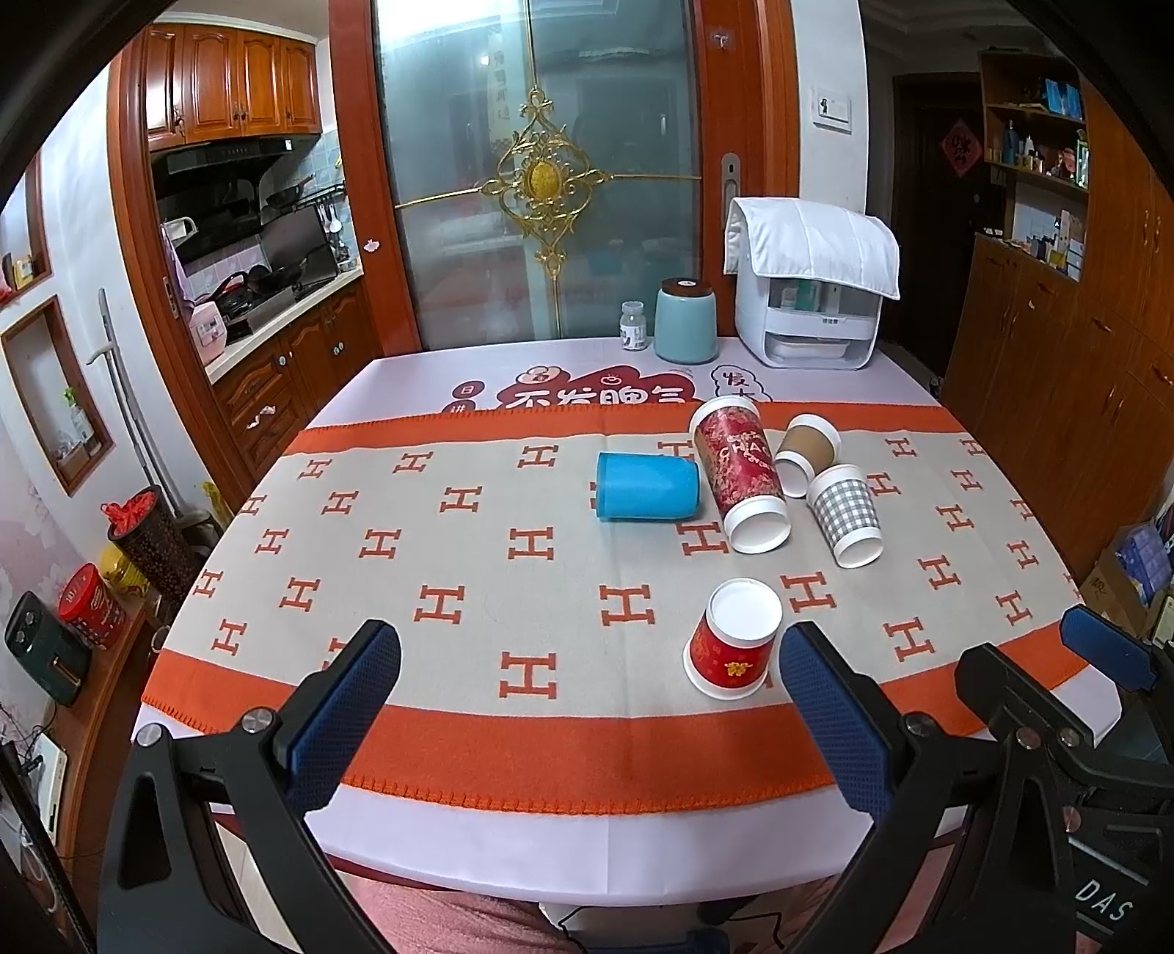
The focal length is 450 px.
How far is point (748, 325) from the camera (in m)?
0.75
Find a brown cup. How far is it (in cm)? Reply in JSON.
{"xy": [805, 454], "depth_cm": 46.0}
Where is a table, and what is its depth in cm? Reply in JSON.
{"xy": [513, 822], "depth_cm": 25.6}
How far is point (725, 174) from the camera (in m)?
0.67
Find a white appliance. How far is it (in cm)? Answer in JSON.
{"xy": [808, 293], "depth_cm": 66.1}
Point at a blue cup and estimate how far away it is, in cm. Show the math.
Position in the image: (646, 487)
Edges: (596, 486), (699, 486)
Span in the image = 699 - 596 = 103 px
Actual span ≈ 10.3 cm
Depth = focal length * actual span / span in the image = 450 * 10.3 / 103 = 45.0 cm
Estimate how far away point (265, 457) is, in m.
1.37
